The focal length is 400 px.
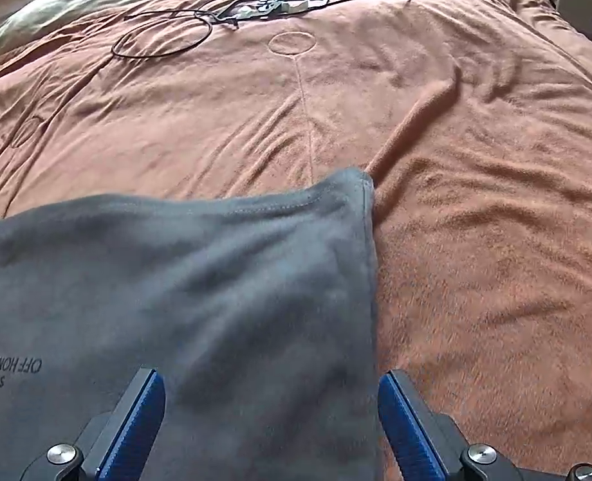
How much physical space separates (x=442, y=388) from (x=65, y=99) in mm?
539

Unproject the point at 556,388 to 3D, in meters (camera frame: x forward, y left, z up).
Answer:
(0.157, -0.126, -0.068)

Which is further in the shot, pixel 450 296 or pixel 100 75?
pixel 100 75

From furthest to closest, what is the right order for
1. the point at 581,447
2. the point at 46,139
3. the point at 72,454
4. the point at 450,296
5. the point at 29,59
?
the point at 29,59, the point at 46,139, the point at 450,296, the point at 581,447, the point at 72,454

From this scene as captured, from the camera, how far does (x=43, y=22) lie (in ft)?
2.323

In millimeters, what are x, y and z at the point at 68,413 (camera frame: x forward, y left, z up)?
(160, 108, -81)

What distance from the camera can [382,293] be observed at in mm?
202

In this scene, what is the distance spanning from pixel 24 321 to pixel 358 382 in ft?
0.635

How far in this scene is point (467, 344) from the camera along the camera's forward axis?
7.03 inches

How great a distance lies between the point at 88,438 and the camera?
0.076 m

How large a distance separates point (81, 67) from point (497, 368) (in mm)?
626

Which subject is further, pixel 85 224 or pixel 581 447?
pixel 85 224

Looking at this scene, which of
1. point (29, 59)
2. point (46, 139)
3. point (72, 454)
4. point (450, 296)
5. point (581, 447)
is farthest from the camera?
point (29, 59)

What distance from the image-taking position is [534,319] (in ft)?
0.597

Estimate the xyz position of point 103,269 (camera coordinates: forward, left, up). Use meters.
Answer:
(0.221, 0.113, -0.016)

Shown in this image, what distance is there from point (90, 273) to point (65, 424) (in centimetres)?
9.4

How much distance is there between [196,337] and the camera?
17.9 cm

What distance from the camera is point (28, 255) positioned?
23.6 cm

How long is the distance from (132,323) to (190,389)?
5.3 centimetres

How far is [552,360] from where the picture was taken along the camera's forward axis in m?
0.166

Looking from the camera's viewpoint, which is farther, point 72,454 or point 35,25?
point 35,25

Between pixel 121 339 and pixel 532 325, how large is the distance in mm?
208

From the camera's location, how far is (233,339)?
0.175 m
